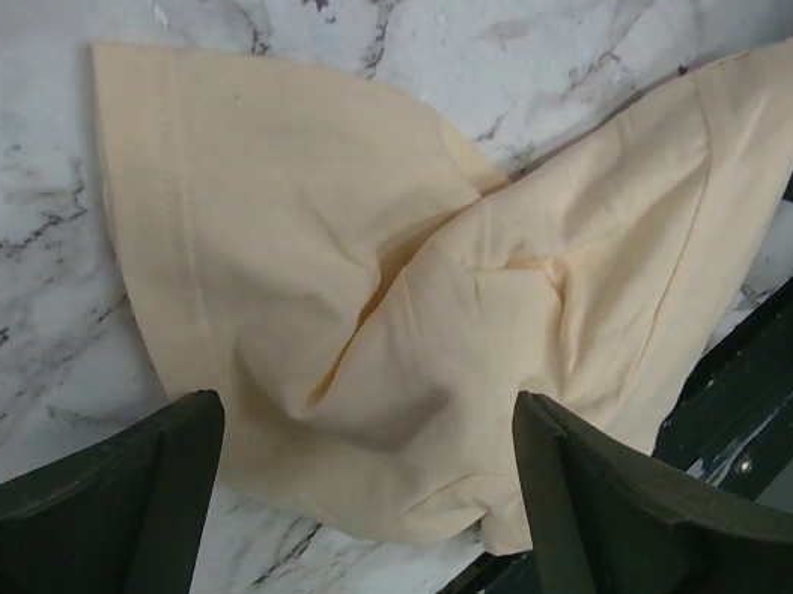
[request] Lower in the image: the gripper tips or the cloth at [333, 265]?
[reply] The gripper tips.
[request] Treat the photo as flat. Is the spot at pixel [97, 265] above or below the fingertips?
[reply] Above.
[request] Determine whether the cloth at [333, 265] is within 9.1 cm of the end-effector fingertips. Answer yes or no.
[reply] Yes.
